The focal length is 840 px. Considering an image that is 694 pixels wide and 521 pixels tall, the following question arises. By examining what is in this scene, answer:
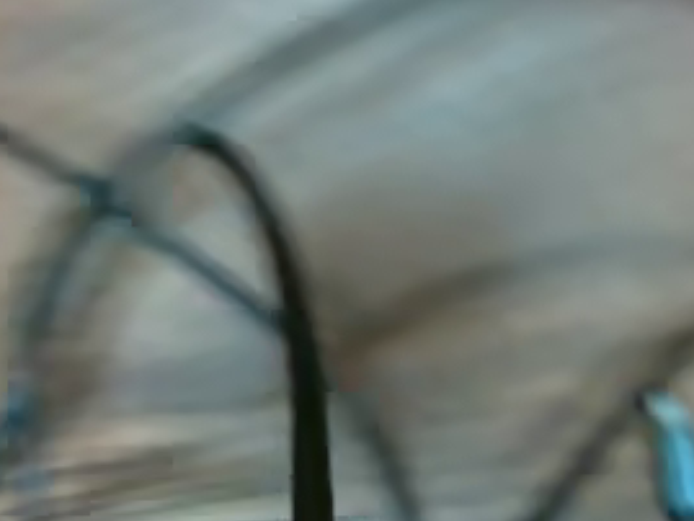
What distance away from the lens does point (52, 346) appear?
0.21m

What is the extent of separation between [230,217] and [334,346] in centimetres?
4.1

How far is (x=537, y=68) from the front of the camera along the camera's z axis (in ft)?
0.66

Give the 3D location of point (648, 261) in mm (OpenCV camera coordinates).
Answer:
(73, 0, 205)

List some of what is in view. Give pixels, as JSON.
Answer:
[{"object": "cables", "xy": [297, 408]}]

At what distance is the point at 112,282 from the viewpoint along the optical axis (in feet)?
0.69

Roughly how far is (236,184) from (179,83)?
2.8 cm

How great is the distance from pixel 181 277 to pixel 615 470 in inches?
4.68

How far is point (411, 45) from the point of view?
0.20 metres

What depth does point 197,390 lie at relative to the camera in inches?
8.33

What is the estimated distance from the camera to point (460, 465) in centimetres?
21.1

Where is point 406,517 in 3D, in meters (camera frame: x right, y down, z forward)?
(0.015, 0.066, 0.213)

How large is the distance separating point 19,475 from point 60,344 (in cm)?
3.7

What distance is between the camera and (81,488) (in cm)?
21.5

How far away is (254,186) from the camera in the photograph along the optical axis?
206 millimetres
